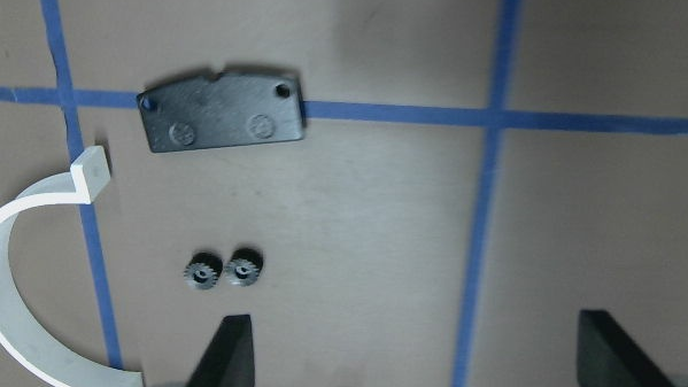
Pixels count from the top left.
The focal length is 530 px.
**How much lateral travel brings the tool tip in line with the small dark toothed bearing gear at x=202, y=271? No need to be exact.**
5 inches to the left

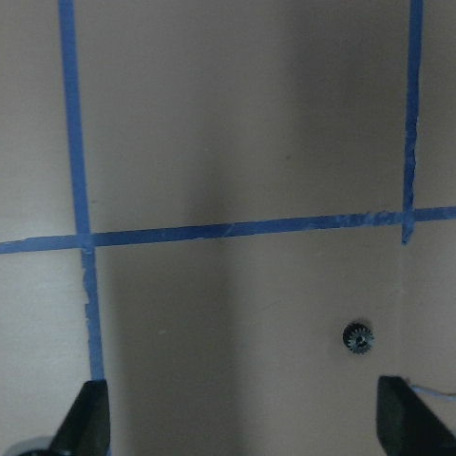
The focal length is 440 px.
**How much lateral travel brings the tool tip in line with the small dark toothed bearing gear? No need to be exact.**
4 inches to the right

